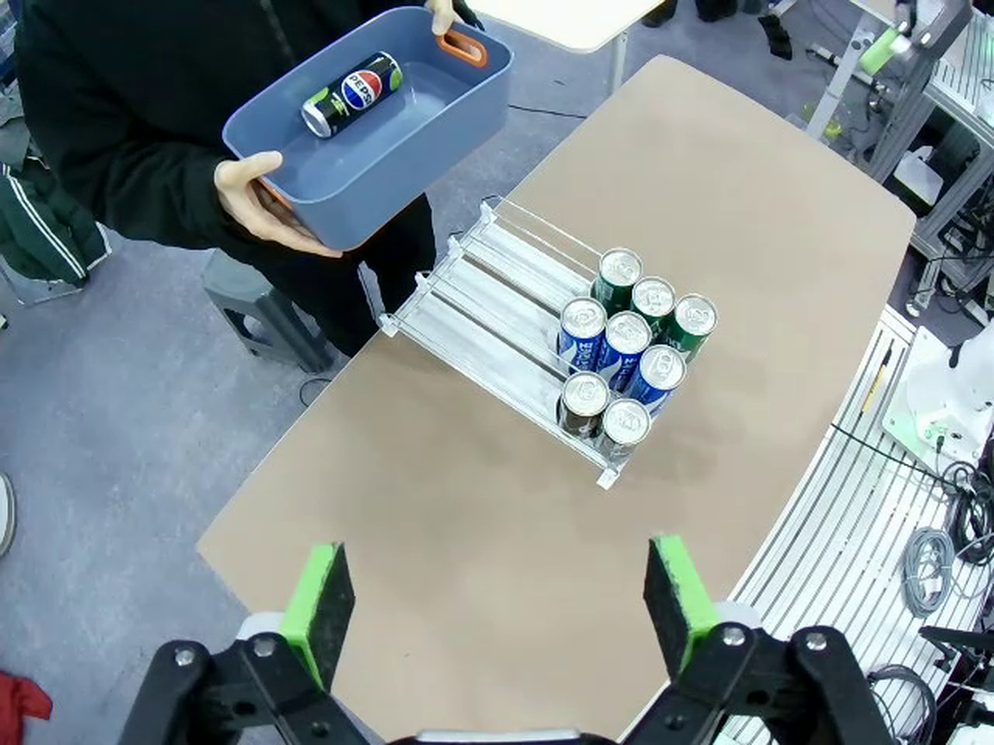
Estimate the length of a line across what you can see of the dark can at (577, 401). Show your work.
Real size ≈ 4.6 cm
Edge pixels: (563, 396), (602, 411)
Size in the image = √((602 - 563)² + (411 - 396)²) = 42 px
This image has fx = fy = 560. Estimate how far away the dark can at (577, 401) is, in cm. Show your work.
Depth = focal length × real size / size in the image = 560 × 4.6 / 42 = 61.3 cm
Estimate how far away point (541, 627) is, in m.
0.636
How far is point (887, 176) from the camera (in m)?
1.614
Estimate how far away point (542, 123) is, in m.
2.048
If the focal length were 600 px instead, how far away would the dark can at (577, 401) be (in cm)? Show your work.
Depth = focal length × real size / size in the image = 600 × 4.6 / 42 = 65.7 cm
